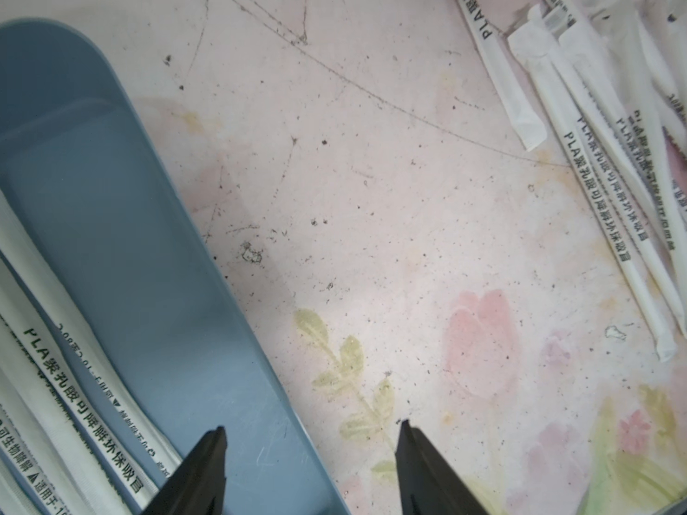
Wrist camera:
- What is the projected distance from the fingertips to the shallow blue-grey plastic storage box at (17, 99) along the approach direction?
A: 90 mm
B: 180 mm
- A
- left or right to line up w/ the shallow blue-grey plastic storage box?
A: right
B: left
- B
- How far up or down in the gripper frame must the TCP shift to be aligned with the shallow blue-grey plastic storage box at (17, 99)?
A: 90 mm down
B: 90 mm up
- B
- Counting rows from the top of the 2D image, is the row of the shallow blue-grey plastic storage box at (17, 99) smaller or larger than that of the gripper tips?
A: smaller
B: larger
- A
